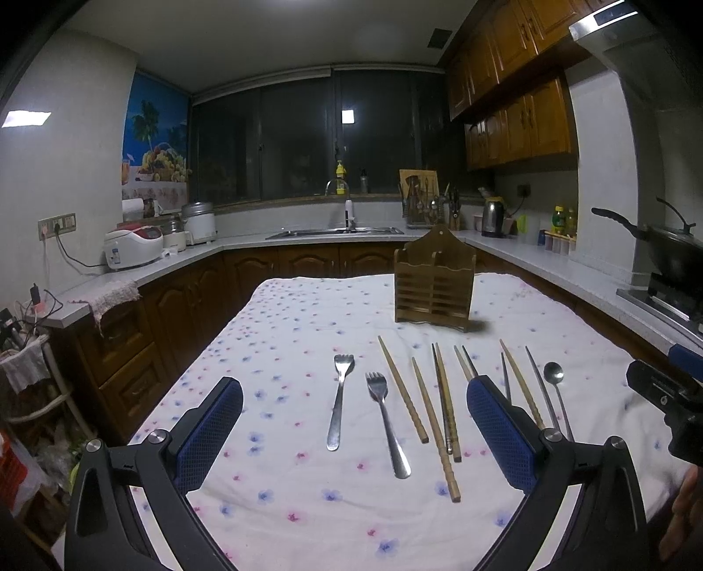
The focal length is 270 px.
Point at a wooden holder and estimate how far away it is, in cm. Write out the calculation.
Pixel: (435, 266)
Endpoints: (394, 272), (473, 280)
Span in pixels = √((473 - 394)² + (280 - 272)²) = 79 px
Real span ≈ 14.5 cm
Distance = focal length × real span / span in pixels = 270 × 14.5 / 79 = 49.6 cm
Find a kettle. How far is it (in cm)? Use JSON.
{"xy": [494, 209], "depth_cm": 142.1}
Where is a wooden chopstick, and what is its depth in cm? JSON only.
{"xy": [391, 365], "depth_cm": 38.2}
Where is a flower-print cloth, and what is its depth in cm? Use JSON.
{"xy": [281, 502], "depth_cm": 17.7}
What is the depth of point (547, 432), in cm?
6.1
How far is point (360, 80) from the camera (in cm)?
172.4
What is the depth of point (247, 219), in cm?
196.9
